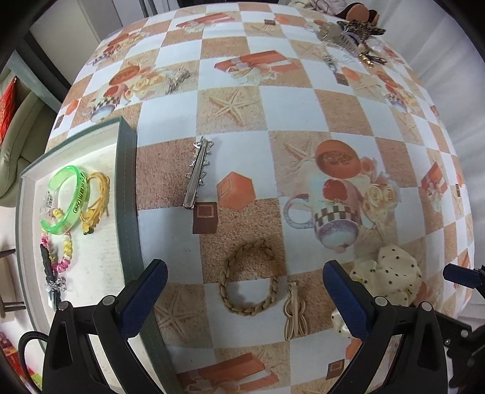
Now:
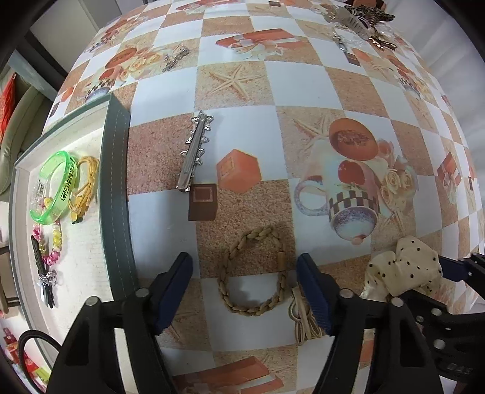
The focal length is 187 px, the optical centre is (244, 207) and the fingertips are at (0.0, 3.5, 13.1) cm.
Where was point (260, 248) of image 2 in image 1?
[254, 257]
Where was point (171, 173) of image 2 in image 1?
[177, 192]
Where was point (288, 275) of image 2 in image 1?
[280, 279]
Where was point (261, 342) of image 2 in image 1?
[257, 339]
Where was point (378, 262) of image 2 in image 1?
[361, 270]
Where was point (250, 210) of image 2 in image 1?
[246, 224]
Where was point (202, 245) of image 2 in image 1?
[205, 255]
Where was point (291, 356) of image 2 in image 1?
[284, 352]
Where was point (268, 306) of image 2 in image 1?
[262, 306]
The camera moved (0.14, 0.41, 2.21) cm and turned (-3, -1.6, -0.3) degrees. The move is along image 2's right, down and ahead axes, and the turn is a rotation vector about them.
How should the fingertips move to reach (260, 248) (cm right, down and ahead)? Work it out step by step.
Same point in image 1: (254, 257)
Lens distortion: small
With the camera's turn undone = (254, 257) rotated by (3, 1.6, 0.3) degrees = (259, 247)
Parallax in x = 259 - 260 = -1 px, too small to triangulate
Depth by eye: about 12.3 cm
Right of the camera = (x - centre x) * depth / focal length = (260 - 244) * 12.3 / 187 = 1.1 cm
Down from the camera = (y - centre y) * depth / focal length = (248 - 207) * 12.3 / 187 = 2.7 cm
Offset = (right, down, depth) - fingertips = (1.1, 2.7, 12.3) - (0.0, 3.5, 13.1) = (1.1, -0.8, -0.8) cm
Would closing now pinch that exact spot? yes
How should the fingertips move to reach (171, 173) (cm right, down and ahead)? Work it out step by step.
Same point in image 1: (177, 192)
Lens distortion: small
With the camera's turn undone = (177, 192) rotated by (3, 1.6, 0.3) degrees = (183, 182)
Parallax in x = 183 - 171 = 12 px
Pixels from centre = 183 - 244 = -61 px
Depth = (focal length * move right - pixels from centre * move ahead) / parallax = (187 * 0.14 - (-61) * 2.21) / 12 = (26.18 - (-134.81)) / 12 = 160.99 / 12 = 13.4 cm
Right of the camera: about -5.6 cm
Down from the camera: about -2.6 cm
Offset = (right, down, depth) - fingertips = (-5.6, -2.6, 13.4) - (0.0, 3.5, 13.1) = (-5.6, -6.1, 0.3) cm
Would closing now pinch that exact spot? no
